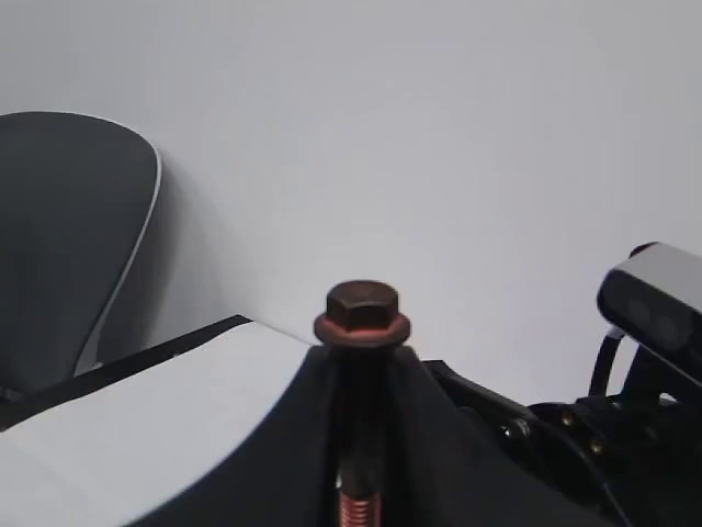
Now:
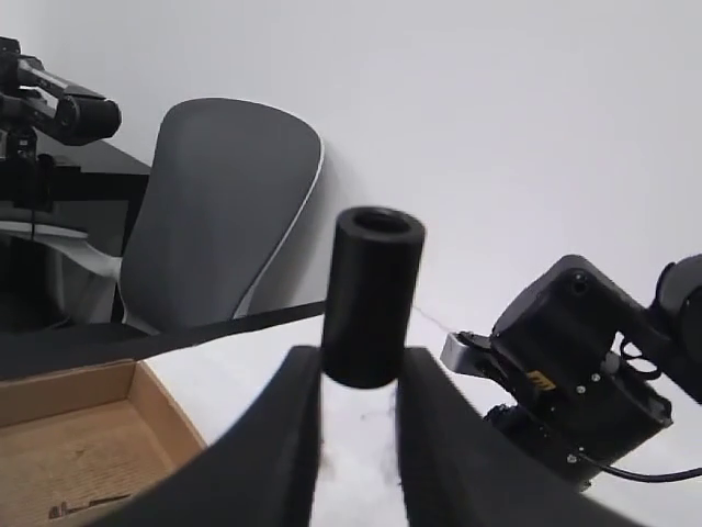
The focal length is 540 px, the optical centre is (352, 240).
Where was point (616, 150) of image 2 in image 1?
[462, 153]
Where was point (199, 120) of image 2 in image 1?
[12, 140]
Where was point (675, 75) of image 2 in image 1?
[509, 73]
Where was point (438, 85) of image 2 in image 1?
[278, 90]
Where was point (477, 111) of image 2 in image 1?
[322, 117]
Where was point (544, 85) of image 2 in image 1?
[386, 87]
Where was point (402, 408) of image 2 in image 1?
on the gripper
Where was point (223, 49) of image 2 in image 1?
[35, 56]
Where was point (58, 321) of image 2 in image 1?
out of view
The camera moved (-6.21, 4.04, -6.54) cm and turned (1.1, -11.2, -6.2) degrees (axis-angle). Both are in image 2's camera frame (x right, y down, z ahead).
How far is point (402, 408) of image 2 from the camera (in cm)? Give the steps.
In image 1: it moves with the camera, so can't triangulate
Depth by eye ≈ 10.5 cm
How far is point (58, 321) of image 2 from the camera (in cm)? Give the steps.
In image 1: out of view, so can't triangulate
Depth by eye ≈ 183.1 cm
